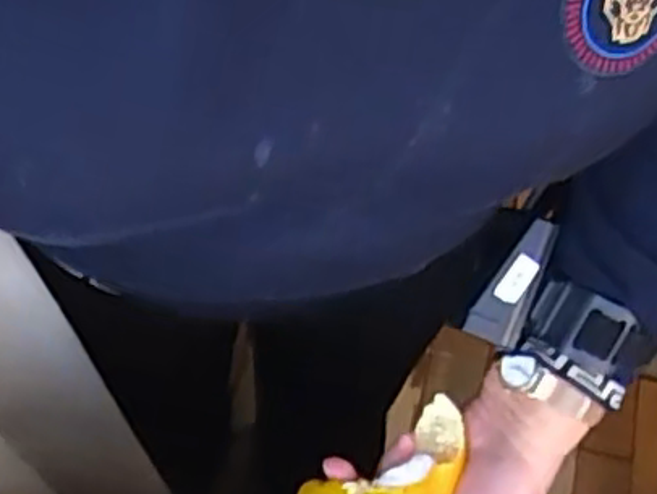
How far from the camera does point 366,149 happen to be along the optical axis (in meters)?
0.278

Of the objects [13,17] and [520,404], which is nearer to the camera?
[13,17]

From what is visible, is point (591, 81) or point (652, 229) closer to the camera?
point (591, 81)

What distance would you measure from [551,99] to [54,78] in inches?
5.40

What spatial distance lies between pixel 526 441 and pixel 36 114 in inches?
13.11

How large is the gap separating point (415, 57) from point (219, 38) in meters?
0.054

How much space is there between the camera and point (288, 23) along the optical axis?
9.59 inches

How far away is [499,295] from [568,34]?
23.3 cm

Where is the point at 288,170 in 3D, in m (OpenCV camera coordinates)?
(-0.012, -0.023, 0.279)

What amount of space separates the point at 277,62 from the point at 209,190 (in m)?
0.049

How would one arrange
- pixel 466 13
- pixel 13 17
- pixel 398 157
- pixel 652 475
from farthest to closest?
1. pixel 652 475
2. pixel 398 157
3. pixel 466 13
4. pixel 13 17

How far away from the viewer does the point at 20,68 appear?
23.1 cm

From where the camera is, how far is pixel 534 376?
490mm

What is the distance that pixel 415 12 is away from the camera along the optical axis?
24.9cm

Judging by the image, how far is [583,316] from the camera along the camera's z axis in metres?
0.476

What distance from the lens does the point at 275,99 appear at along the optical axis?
25.8cm

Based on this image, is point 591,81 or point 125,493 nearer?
point 591,81

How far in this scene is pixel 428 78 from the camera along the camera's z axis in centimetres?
26.3

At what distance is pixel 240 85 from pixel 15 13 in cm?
6.1

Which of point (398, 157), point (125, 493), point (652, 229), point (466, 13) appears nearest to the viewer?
point (466, 13)

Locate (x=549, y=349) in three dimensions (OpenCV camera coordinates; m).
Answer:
(0.113, 0.052, 0.484)

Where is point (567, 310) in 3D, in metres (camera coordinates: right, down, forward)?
(0.121, 0.032, 0.483)

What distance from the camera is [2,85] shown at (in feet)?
0.765
